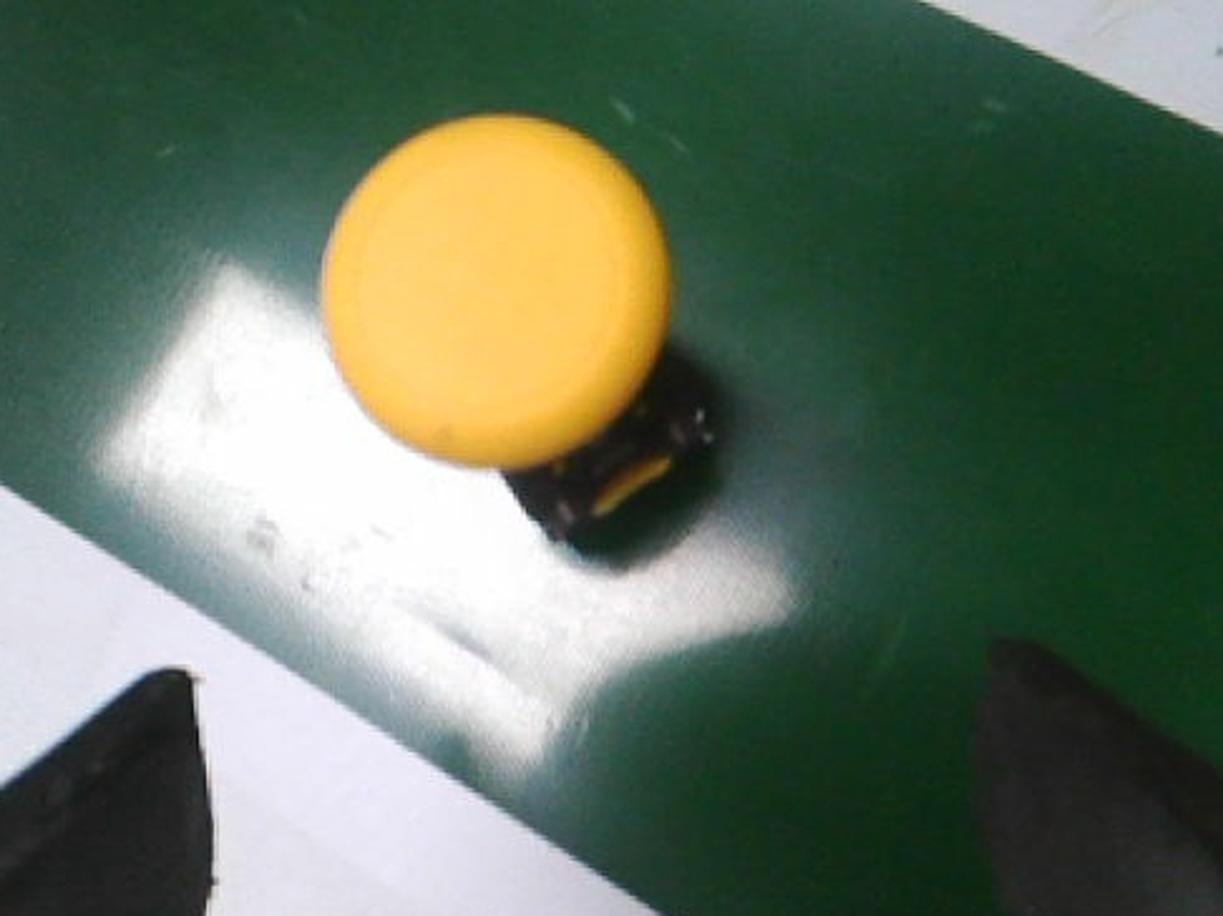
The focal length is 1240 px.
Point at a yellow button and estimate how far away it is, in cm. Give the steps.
Location: (497, 280)
Edges: (418, 447), (576, 132)
Apparent size = sqrt((576 - 418)^2 + (447 - 132)^2) = 352 px
True size ≈ 4.0 cm
Distance = focal length * true size / apparent size = 1240 * 4.0 / 352 = 14.1 cm
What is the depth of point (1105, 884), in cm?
9.1
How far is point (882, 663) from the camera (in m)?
0.192
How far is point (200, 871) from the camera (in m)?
0.109
